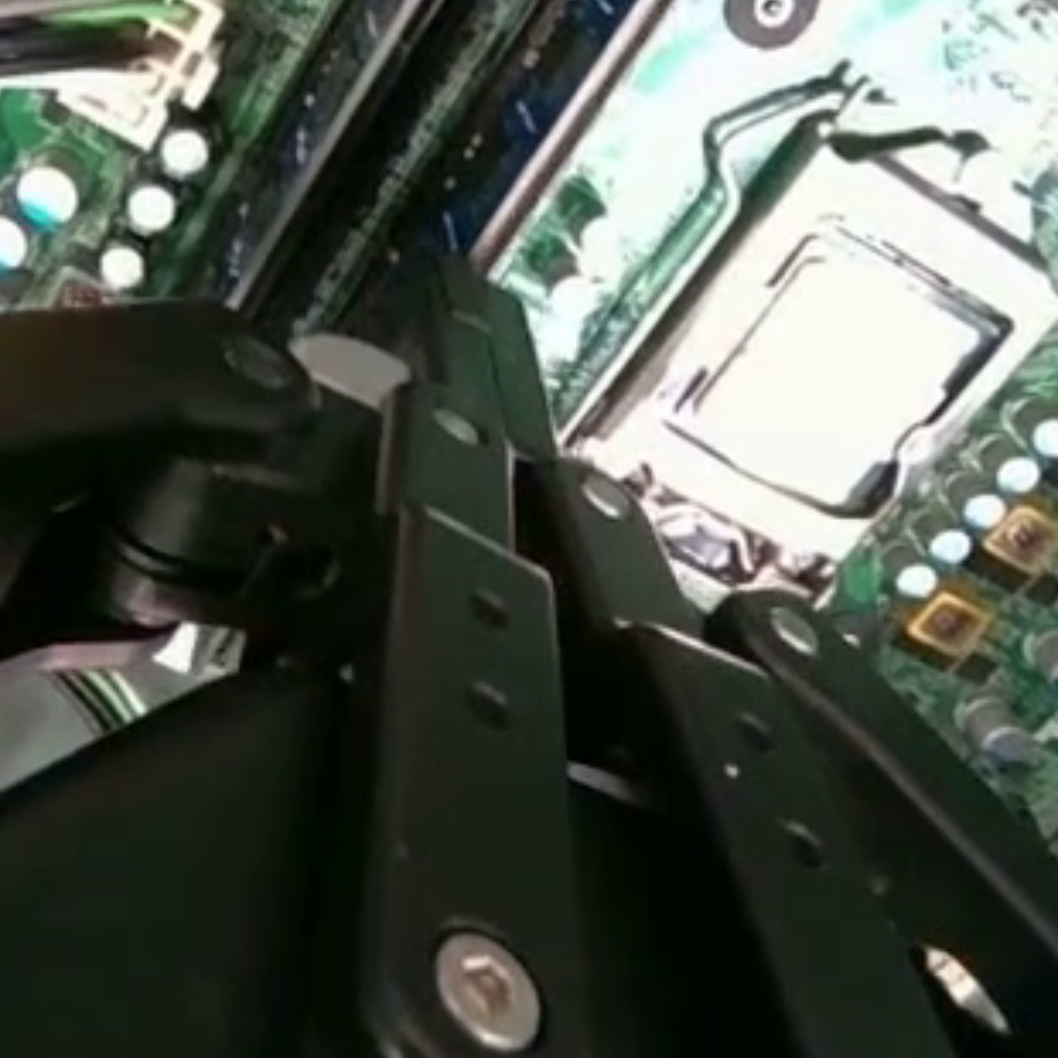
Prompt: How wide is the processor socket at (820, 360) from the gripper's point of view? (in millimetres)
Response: The width of the processor socket at (820, 360) is 54 millimetres.

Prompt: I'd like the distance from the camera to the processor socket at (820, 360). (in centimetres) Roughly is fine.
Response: From the viewpoint of this photo, the processor socket at (820, 360) is 19 centimetres away.

